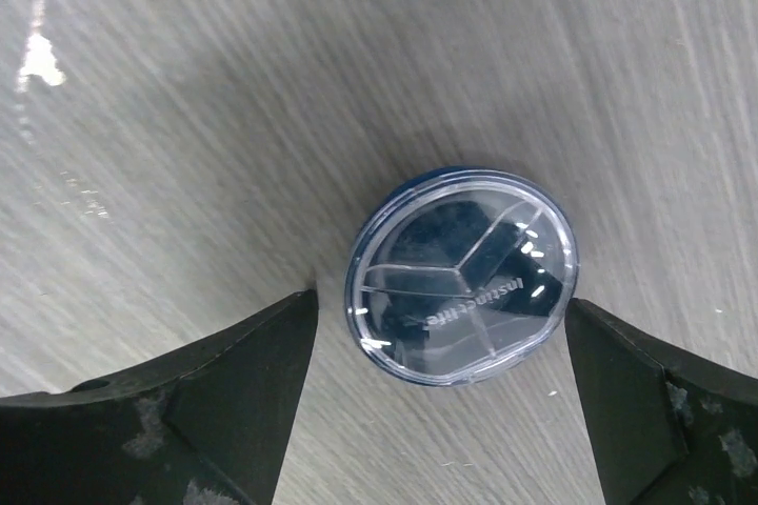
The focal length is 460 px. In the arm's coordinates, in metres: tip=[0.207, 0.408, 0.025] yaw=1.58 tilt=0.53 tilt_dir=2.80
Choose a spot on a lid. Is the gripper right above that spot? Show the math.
Lid: at (463, 270)
Where the gripper would land: (436, 305)
Offset right in the image ~ 0.008 m
Offset up in the image ~ 0.014 m
Image right, in the arm's axes = (cos(yaw), sin(yaw)) = (cos(1.58), sin(1.58)) = (-0.009, 1.000)
Image up, in the arm's axes = (-sin(yaw), cos(yaw)) = (-1.000, -0.009)
Move = offset right * image right + offset up * image up = 0.008 * (-0.009, 1.000) + 0.014 * (-1.000, -0.009) = (-0.014, 0.008) m
Goal = tip + move = (0.207, 0.408) + (-0.014, 0.008) = (0.193, 0.416) m
Distance to move = sqrt((-0.014)**2 + 0.008**2) = 0.016 m
Lined up (within 0.02 m)? 0.016 < 0.02, so yes
